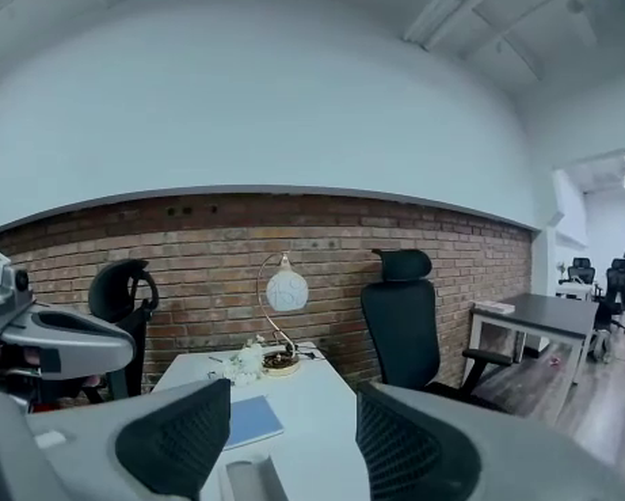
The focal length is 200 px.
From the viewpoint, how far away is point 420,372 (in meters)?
0.80

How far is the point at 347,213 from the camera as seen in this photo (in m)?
1.02

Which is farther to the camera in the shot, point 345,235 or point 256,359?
point 345,235

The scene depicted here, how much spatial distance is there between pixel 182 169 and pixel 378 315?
962 millimetres

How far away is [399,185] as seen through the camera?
972 millimetres

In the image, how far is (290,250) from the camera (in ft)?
3.04

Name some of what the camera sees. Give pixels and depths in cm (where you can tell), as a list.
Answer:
- glasses case [251, 500]
- white table [332, 414]: 39.7 cm

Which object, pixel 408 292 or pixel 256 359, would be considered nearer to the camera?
pixel 256 359

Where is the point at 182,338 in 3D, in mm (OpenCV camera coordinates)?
(-575, 377, 747)

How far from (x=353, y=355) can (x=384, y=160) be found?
0.98m

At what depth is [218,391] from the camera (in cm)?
7.1

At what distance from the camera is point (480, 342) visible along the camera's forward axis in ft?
3.92

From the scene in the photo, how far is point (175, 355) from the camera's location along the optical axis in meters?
0.73

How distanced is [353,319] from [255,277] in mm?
524

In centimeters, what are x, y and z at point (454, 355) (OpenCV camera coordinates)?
(104.2, 70.4, 121.0)

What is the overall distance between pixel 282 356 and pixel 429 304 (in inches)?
29.89

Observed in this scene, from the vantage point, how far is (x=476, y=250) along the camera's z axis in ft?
4.36
